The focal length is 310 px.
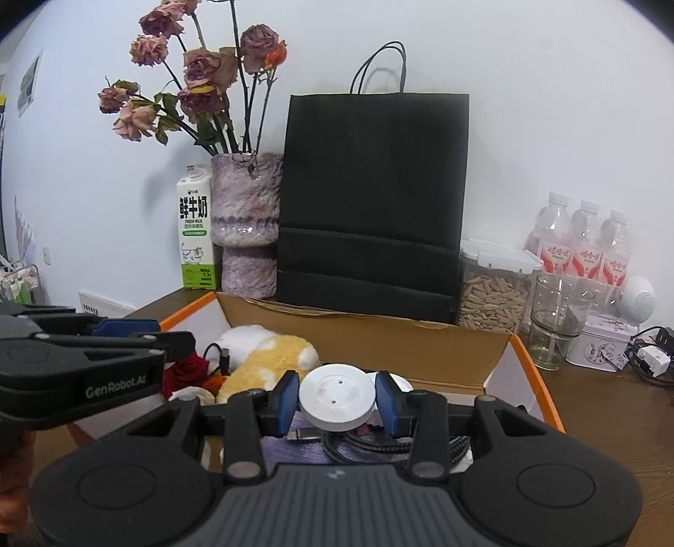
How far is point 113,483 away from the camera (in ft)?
0.135

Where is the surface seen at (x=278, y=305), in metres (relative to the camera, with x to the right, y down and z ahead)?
(-0.063, 0.002, 0.331)

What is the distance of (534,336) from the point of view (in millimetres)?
359

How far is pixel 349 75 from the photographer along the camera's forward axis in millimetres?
429

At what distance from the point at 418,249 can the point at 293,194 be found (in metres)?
0.190

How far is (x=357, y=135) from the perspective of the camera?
372 millimetres

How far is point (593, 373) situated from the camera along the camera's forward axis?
0.323 meters

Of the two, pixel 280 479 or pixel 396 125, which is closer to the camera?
pixel 280 479

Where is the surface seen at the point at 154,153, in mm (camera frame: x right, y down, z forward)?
(-449, -368, 609)

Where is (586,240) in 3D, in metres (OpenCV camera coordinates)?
(0.387, -0.099, 0.366)

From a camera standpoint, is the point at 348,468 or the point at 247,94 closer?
the point at 348,468

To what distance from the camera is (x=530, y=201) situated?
0.414 metres

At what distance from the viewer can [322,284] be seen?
450 millimetres

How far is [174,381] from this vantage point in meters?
0.229

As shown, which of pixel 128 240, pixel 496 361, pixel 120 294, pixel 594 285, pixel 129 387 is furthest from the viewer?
pixel 120 294

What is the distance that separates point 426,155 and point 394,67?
21.4 cm

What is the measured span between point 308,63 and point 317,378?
1.801 feet

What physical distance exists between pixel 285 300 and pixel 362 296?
12.0 cm

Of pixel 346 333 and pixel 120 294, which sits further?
pixel 120 294

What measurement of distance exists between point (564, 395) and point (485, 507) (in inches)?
13.96

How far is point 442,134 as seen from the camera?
0.328 metres

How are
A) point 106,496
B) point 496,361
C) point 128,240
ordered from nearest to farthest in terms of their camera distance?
point 106,496
point 496,361
point 128,240

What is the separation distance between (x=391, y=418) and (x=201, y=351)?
258 mm
